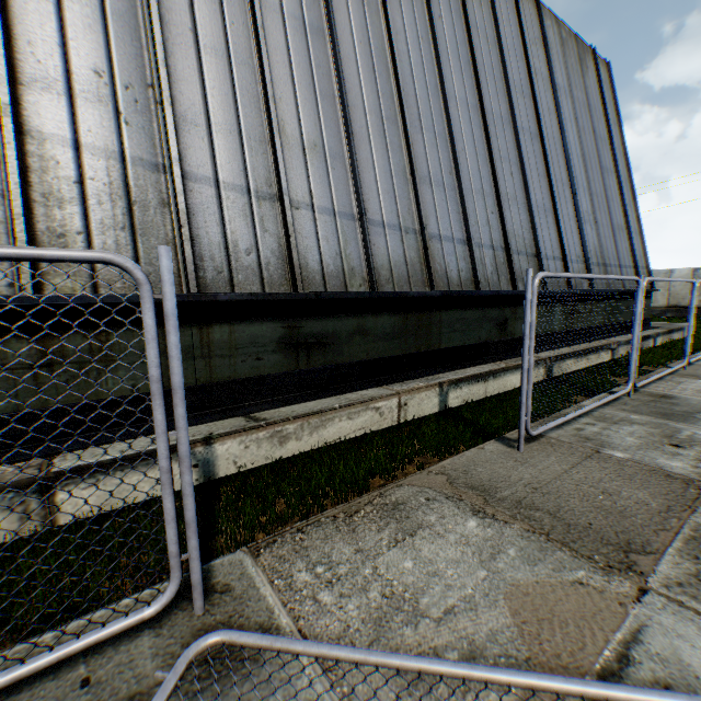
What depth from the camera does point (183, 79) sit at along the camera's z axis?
4.57 metres

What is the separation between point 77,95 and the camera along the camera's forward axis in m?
3.89

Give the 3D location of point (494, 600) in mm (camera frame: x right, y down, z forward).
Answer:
(914, 1589, 2225)

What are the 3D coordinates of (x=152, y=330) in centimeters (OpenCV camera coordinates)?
(-105, -11, 187)

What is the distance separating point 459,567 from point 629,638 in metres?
0.95

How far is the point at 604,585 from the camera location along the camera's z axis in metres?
2.32

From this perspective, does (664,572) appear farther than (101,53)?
No

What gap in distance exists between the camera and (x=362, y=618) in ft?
6.98

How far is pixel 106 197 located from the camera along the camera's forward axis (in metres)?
3.92

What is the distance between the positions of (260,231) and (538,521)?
4.66m

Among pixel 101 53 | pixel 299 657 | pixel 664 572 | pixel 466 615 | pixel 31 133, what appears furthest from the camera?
pixel 101 53

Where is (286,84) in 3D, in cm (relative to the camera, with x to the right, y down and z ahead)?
(-100, -415, 547)

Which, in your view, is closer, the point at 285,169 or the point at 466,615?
the point at 466,615

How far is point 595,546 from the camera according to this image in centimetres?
269

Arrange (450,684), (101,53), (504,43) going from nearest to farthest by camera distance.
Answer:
(450,684) → (101,53) → (504,43)

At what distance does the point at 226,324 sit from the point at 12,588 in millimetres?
2997

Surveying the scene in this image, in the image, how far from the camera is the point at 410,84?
719cm

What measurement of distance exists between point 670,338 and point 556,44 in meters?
11.5

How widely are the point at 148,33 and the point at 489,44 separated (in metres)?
8.87

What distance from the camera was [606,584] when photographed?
2330 mm

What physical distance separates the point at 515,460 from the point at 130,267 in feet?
13.8

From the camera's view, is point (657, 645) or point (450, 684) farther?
point (657, 645)

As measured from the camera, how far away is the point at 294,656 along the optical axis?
191cm
